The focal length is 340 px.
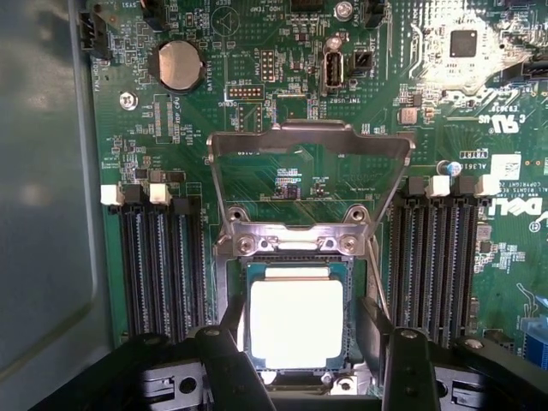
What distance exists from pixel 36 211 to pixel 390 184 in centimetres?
14.0

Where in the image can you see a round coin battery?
(175, 63)

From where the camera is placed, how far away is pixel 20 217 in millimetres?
112

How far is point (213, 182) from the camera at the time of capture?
15.3cm

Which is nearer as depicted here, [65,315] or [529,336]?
[65,315]

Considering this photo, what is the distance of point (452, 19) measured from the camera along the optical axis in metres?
0.141

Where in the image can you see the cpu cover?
(310, 137)

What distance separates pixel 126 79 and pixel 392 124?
0.119 m

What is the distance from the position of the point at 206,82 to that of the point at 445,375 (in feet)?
0.454

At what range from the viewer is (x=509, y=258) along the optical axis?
0.512ft

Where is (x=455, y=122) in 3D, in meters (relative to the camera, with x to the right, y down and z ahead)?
(0.080, -0.039, 0.147)

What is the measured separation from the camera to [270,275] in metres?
0.152

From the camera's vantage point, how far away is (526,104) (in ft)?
0.478

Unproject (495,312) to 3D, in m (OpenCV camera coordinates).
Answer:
(0.107, 0.050, 0.160)

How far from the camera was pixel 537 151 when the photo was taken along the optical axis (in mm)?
149

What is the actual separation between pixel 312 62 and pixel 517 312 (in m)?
0.152

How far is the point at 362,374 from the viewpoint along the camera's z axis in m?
0.162
